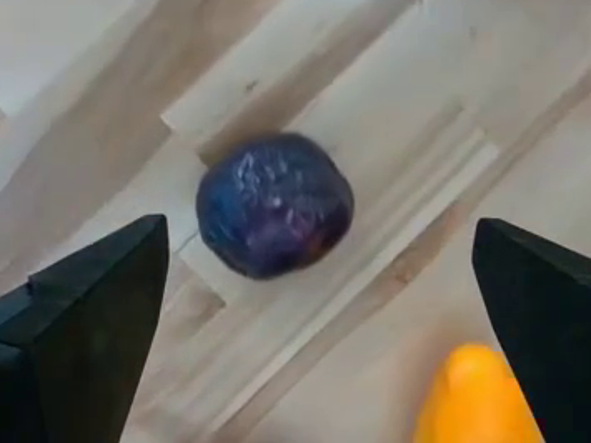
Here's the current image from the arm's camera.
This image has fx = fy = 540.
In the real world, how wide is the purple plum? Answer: Width-wise, the purple plum comes in at 2.4 in.
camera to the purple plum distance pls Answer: By my estimate, the purple plum is 8.2 in from the camera.
